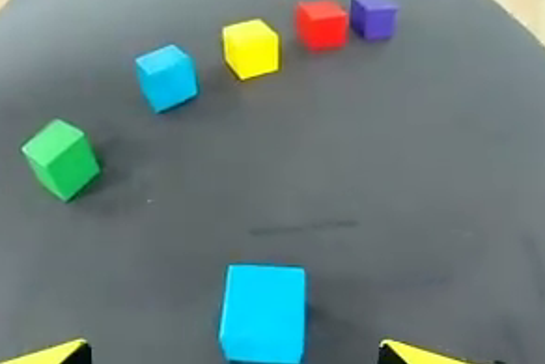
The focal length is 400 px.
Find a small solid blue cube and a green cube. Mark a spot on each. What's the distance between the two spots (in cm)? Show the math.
Small solid blue cube: pixel (264, 314), depth ~ 13.6 cm
Green cube: pixel (60, 155), depth ~ 19.4 cm
Offset in the image plane ~ 12.5 cm
Depth offset = 19.4 - 13.6 = 5.8 cm
Total distance = sqrt(offset in the image plane**2 + depth offset**2) = sqrt(12.5**2 + 5.8**2) = 13.8 cm
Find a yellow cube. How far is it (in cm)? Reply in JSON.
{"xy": [251, 43], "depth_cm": 25.5}
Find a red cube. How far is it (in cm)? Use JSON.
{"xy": [321, 21], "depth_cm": 27.7}
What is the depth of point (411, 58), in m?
0.29
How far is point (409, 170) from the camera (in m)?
0.21
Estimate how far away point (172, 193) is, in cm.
21.1
